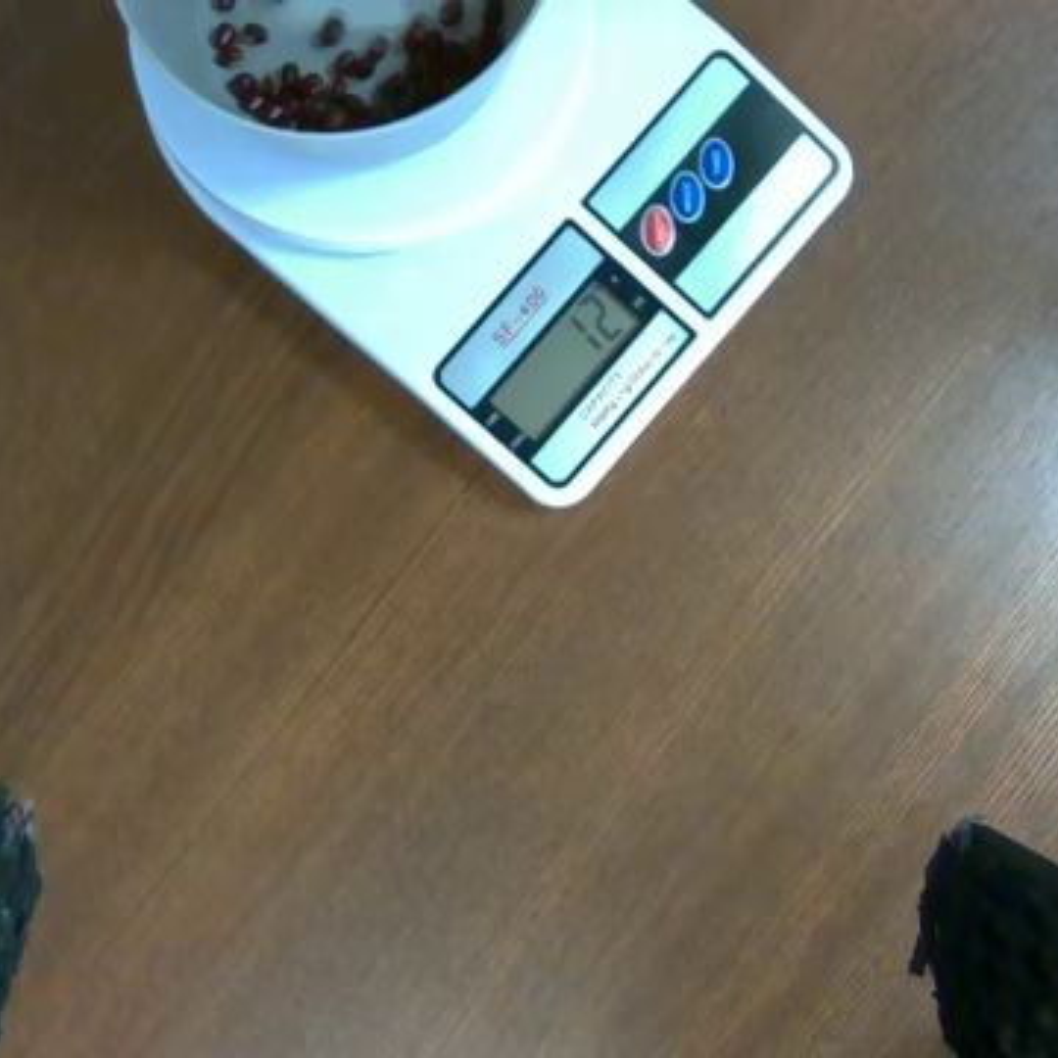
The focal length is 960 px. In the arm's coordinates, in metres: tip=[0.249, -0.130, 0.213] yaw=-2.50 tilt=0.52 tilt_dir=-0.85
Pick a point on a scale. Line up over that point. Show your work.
Scale: pixel (542, 260)
Going straight down, the gripper lands at: (523, 674)
Offset right in the image ≈ 0.006 m
Offset up in the image ≈ 0.133 m
Image right, in the arm's axes = (cos(yaw), sin(yaw)) = (cos(-2.50), sin(-2.50)) = (-0.801, -0.598)
Image up, in the arm's axes = (-sin(yaw), cos(yaw)) = (0.598, -0.801)
Move = offset right × image right + offset up × image up = 0.006 × (-0.801, -0.598) + 0.133 × (0.598, -0.801) = (0.075, -0.110) m
Goal = tip + move = (0.249, -0.130) + (0.075, -0.110) = (0.324, -0.240) m
Distance to move = √(0.075² + (-0.110)²) = 0.133 m
Already lined up (within 0.02 m)? 0.133 ≥ 0.02, so no
